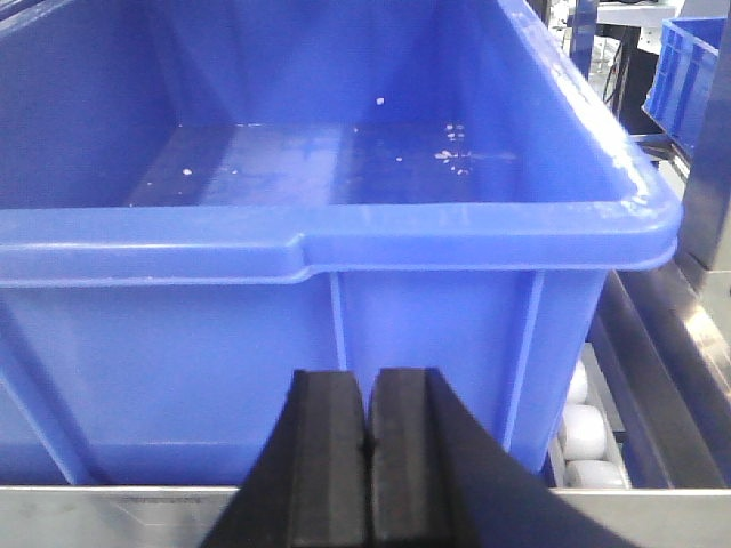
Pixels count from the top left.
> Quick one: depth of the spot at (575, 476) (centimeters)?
Its depth is about 30.1 cm.
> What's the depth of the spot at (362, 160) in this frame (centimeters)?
That's 56.7 cm.
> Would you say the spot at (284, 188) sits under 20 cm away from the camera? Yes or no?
No
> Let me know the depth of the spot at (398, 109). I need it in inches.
About 24.9 in.
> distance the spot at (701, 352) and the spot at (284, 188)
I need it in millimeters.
They're about 353 mm apart.
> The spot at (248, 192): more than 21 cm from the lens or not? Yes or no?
Yes
